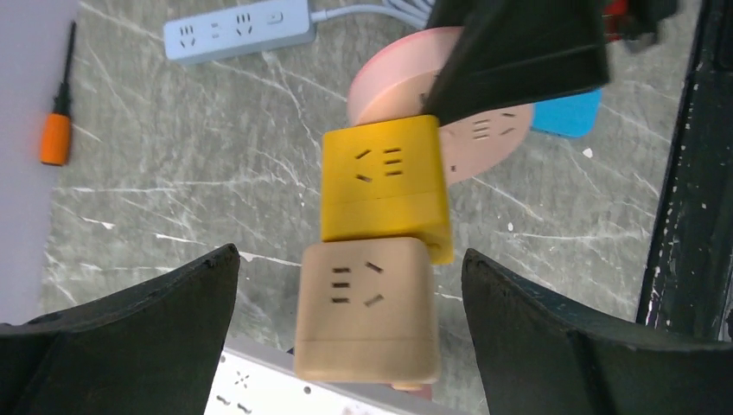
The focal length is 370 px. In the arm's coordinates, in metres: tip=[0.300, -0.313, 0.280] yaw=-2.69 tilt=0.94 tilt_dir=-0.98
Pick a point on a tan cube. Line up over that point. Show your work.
Tan cube: at (364, 310)
Where the gripper would land: (355, 251)
Offset right in the image: about 0.006 m
Offset up in the image: about -0.023 m
Image right, in the arm's axes = (cos(yaw), sin(yaw)) = (cos(-2.69), sin(-2.69)) = (-0.900, -0.436)
Image up, in the arm's axes = (-sin(yaw), cos(yaw)) = (0.436, -0.900)
Move = offset right * image right + offset up * image up = 0.006 * (-0.900, -0.436) + (-0.023) * (0.436, -0.900) = (-0.015, 0.018) m
New position = tip + move = (0.300, -0.313) + (-0.015, 0.018) = (0.285, -0.295) m
Length of the move = sqrt((-0.015)^2 + 0.018^2) = 0.023 m
Lined up before the move (within 0.02 m)? 0.023 >= 0.02, so no
